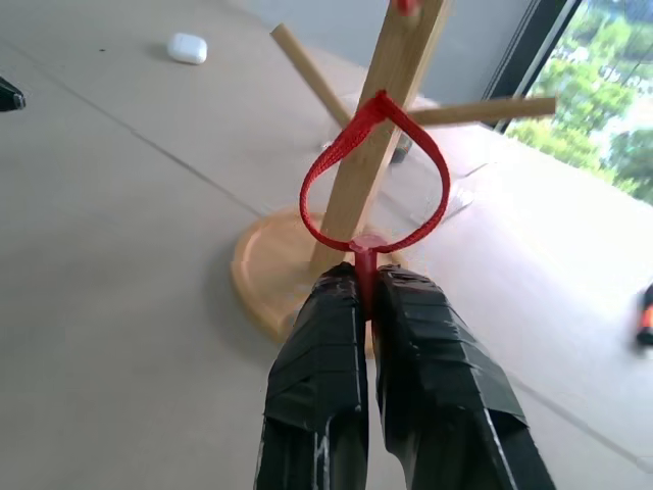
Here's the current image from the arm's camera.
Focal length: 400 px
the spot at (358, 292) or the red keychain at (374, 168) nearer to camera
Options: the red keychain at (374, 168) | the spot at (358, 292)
the spot at (358, 292)
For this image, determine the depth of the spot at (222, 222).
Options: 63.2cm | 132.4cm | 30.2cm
30.2cm
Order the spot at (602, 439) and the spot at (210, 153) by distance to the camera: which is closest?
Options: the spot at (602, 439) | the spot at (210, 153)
the spot at (602, 439)
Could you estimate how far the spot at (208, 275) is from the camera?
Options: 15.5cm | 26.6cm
26.6cm
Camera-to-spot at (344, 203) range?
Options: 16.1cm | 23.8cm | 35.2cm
23.8cm
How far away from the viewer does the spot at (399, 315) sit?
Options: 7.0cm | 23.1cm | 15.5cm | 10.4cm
7.0cm
